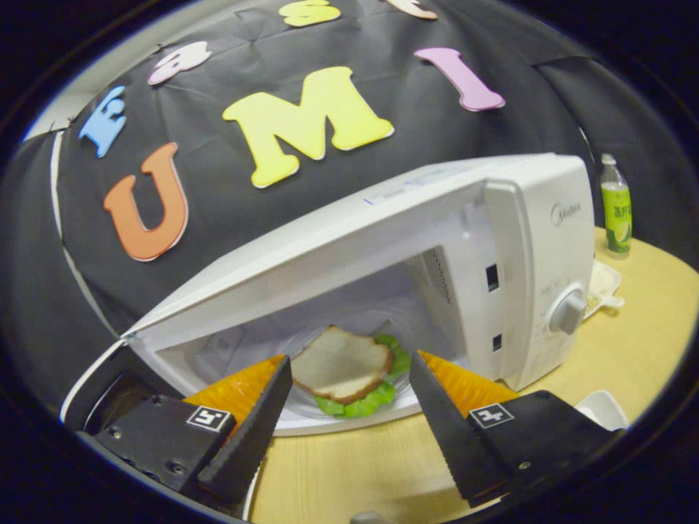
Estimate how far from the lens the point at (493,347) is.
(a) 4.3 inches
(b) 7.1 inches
(b) 7.1 inches
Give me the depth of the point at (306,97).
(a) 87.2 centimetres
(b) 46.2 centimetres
(b) 46.2 centimetres
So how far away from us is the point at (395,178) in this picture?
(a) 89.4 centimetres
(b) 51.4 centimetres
(b) 51.4 centimetres
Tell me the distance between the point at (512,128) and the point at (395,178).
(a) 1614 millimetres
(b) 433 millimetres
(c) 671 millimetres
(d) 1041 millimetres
(b) 433 millimetres
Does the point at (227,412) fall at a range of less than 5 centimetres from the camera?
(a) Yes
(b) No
(b) No
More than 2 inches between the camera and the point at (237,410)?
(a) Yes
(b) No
(a) Yes
